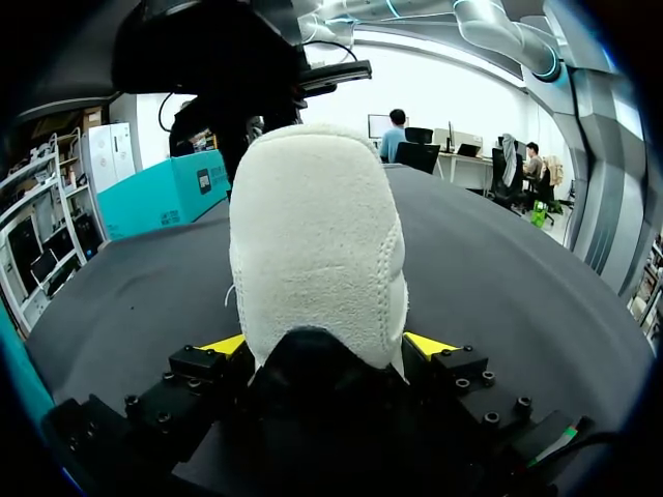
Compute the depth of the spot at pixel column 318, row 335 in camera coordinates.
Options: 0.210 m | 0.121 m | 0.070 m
0.070 m

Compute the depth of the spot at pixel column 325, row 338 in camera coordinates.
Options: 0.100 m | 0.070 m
0.070 m

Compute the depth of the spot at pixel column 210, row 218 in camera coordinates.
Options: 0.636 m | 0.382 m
0.382 m

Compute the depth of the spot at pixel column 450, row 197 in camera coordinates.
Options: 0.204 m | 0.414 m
0.414 m

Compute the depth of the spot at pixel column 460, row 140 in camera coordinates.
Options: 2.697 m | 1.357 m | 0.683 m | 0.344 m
2.697 m

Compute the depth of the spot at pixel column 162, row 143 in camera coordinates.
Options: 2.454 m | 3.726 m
2.454 m

